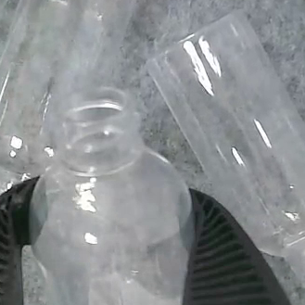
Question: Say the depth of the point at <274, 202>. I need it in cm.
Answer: I'd estimate 19.9 centimetres.

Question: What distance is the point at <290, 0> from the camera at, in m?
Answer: 0.194 metres or so.

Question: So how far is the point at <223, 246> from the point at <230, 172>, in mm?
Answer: Approximately 90 millimetres.

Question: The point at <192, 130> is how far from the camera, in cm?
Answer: I'd estimate 19.0 centimetres.

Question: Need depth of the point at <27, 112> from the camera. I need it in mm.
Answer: The camera is 174 millimetres from the point at <27, 112>.

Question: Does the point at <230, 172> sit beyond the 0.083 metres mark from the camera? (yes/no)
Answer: Yes

